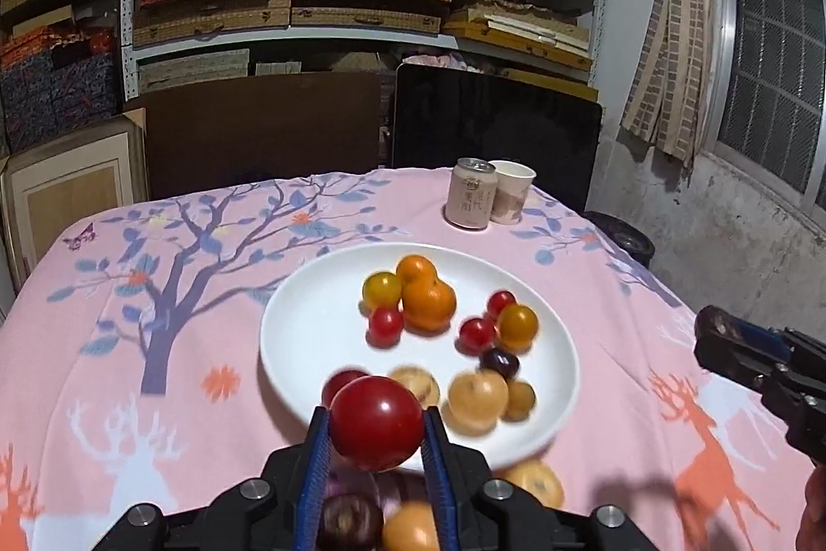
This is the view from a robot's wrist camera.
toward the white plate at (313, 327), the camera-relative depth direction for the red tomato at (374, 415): farther
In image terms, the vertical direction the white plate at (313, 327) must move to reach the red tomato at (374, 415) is down.
